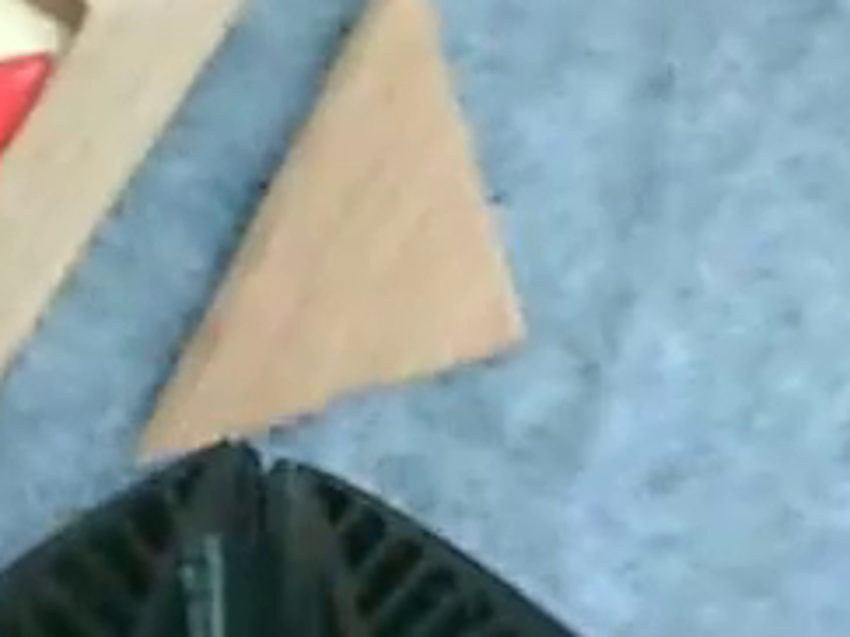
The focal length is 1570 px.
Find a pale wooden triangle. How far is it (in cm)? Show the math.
Pixel: (362, 232)
Edge pixels: (264, 196), (519, 329)
Apparent size = √((519 - 264)² + (329 - 196)²) = 288 px
Physical size ≈ 2.5 cm
Distance from the camera = focal length × physical size / apparent size = 1570 × 2.5 / 288 = 13.6 cm
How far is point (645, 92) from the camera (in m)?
0.14
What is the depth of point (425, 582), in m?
0.11
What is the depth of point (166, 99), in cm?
12.4
